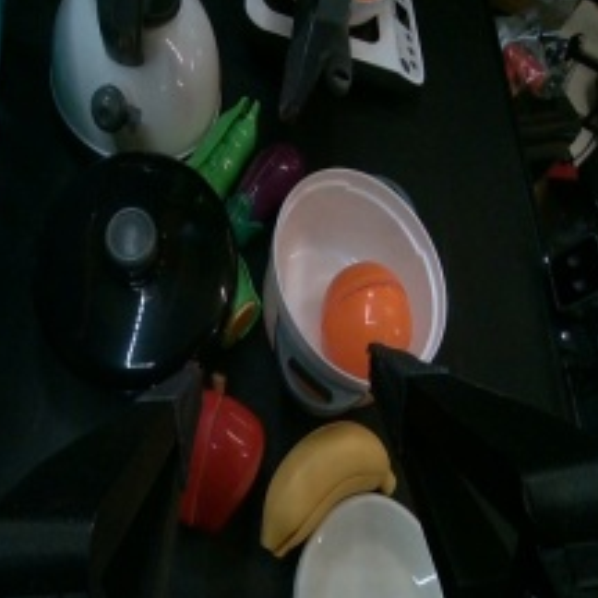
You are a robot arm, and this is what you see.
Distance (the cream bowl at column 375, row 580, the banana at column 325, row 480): 0.053 m
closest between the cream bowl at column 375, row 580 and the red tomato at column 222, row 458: the red tomato
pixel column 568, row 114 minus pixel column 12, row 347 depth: 0.686 m
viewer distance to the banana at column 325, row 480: 0.235 m
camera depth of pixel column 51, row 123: 0.278 m
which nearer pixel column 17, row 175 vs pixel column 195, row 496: pixel column 195, row 496
